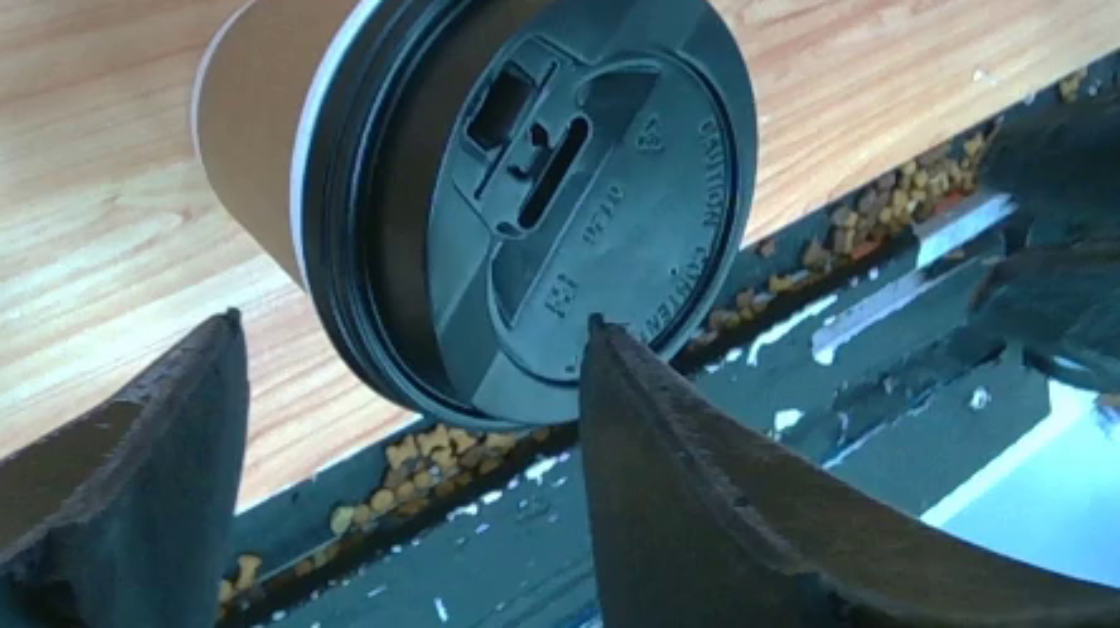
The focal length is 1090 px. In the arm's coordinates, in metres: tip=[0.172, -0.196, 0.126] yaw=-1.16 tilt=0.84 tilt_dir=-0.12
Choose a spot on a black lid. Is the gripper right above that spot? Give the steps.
Black lid: pixel (525, 203)
Spot straight below the gripper: (355, 311)
Gap right in the image ≈ 0.029 m
Gap up in the image ≈ 0.015 m
Image right, in the arm's axes = (cos(yaw), sin(yaw)) = (cos(-1.16), sin(-1.16)) = (0.399, -0.917)
Image up, in the arm's axes = (-sin(yaw), cos(yaw)) = (0.917, 0.399)
Move = gap right · image right + gap up · image up = 0.029 · (0.399, -0.917) + 0.015 · (0.917, 0.399) = (0.025, -0.021) m
Target = tip + move = (0.172, -0.196) + (0.025, -0.021) = (0.197, -0.217) m
Length of the move = √(0.025² + (-0.021)²) = 0.033 m
Lined up (within 0.02 m)? 0.033 ≥ 0.02, so no
